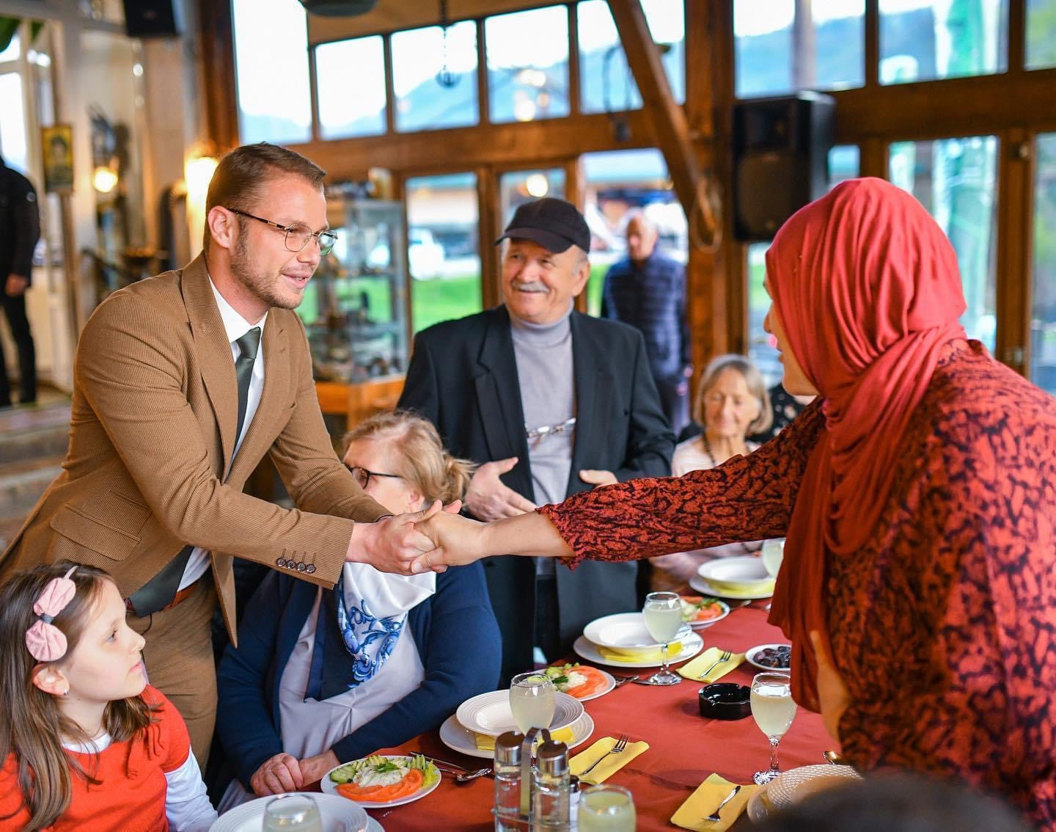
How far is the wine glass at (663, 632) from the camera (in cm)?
214.5
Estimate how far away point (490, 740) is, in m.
1.81
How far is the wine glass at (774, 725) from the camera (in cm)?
166.4
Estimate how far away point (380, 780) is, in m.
1.64
